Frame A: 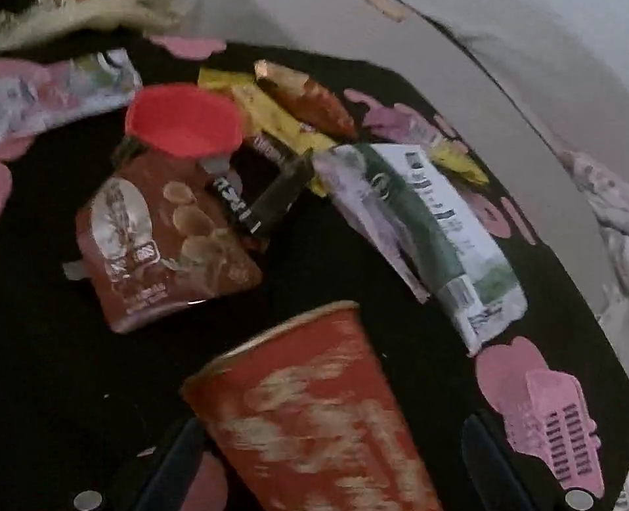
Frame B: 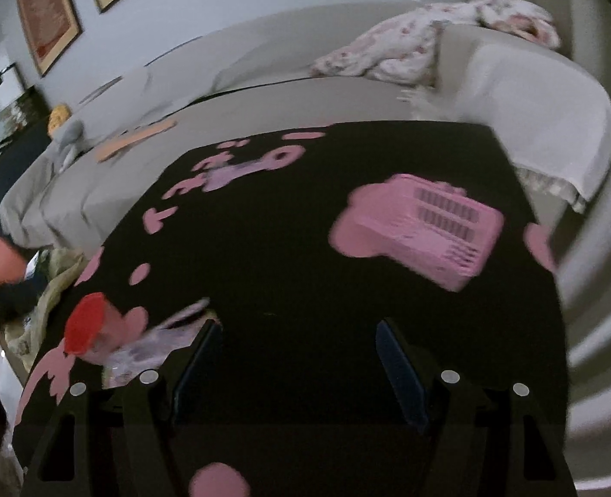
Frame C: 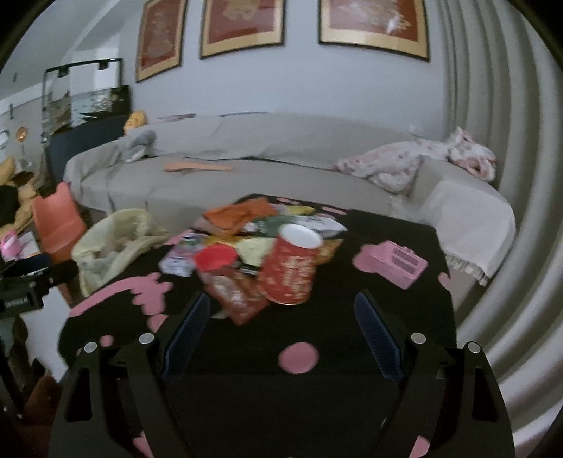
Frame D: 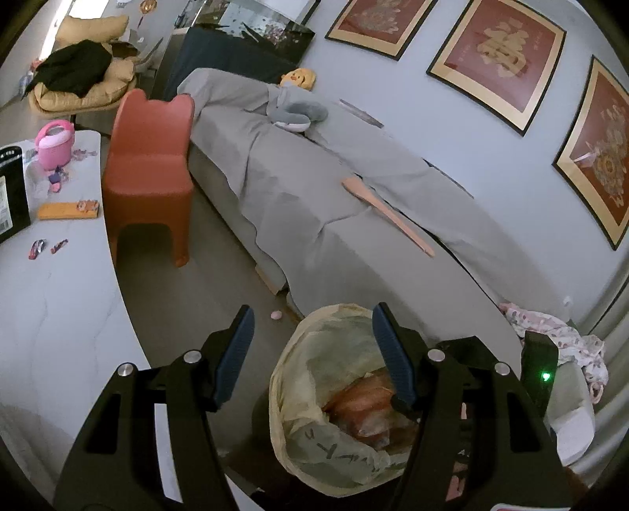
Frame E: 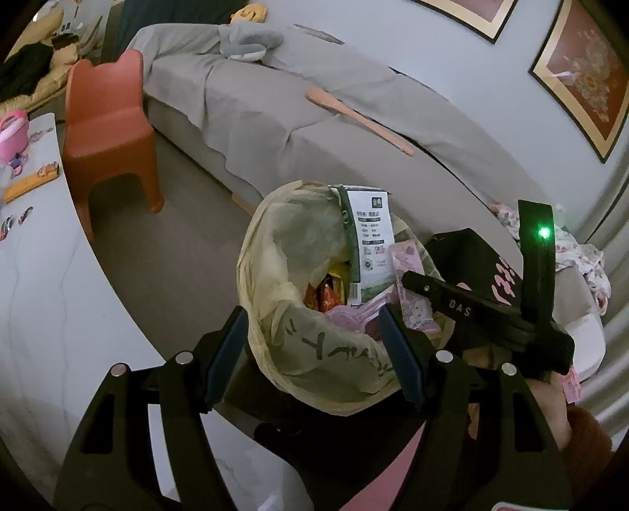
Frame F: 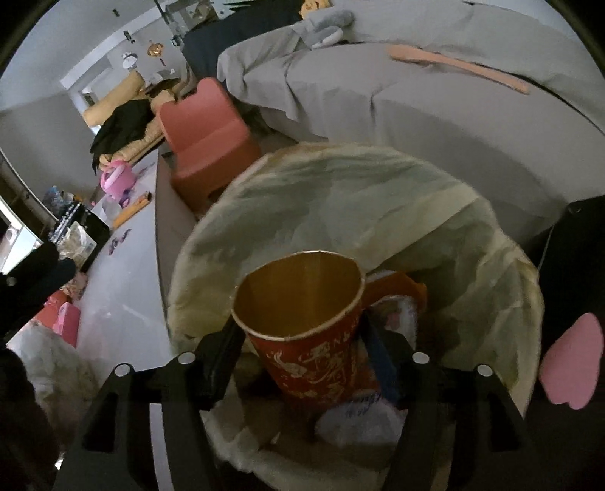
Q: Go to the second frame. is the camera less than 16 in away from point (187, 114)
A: no
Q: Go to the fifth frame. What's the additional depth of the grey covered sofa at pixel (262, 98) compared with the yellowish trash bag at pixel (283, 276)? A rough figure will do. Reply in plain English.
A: About 19 in further away.
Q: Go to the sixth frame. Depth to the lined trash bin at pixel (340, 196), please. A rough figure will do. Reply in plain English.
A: About 7 in.
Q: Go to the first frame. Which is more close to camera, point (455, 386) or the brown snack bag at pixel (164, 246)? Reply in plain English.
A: The brown snack bag at pixel (164, 246) is nearer the lens.
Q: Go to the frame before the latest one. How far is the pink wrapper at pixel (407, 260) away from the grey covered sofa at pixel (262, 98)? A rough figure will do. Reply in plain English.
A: 28 in
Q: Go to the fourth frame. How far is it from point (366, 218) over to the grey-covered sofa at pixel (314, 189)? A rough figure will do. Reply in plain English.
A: That's roughly 8 in.
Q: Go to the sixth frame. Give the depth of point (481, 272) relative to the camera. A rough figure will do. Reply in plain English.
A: The depth is 4 in.
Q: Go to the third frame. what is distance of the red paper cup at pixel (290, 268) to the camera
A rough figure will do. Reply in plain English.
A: Roughly 10 in.
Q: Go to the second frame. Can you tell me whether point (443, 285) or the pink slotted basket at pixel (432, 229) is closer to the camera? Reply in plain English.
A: Point (443, 285) is in front.
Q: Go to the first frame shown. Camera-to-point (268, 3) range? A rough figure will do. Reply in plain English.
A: Somewhere near 24 in.
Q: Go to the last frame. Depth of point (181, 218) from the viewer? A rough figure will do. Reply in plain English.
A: Roughly 25 in from the viewpoint.
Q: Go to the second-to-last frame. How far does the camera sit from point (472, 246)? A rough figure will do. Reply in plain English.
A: Point (472, 246) sits about 17 in away.
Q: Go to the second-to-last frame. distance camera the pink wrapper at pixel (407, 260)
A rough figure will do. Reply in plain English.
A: Depth: 10 in.
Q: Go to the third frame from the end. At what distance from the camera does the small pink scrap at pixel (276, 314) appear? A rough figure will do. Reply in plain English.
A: I'd estimate 34 in.
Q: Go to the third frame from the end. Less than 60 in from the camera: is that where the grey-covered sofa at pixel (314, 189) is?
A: yes
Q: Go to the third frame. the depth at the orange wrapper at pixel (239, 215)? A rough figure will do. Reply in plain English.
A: 16 in from the camera.
